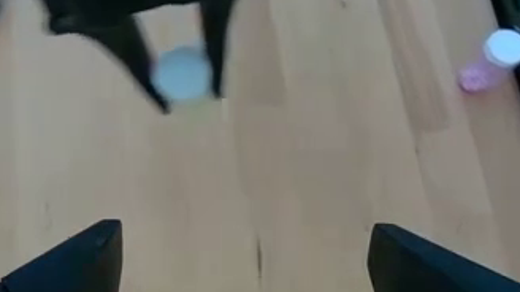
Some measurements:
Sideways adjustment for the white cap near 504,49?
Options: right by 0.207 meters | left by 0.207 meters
right by 0.207 meters
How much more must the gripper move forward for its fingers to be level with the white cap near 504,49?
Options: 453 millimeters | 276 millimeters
276 millimeters
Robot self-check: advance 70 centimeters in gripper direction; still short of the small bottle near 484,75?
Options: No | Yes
No
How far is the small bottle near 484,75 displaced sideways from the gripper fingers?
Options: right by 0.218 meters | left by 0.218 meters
right by 0.218 meters
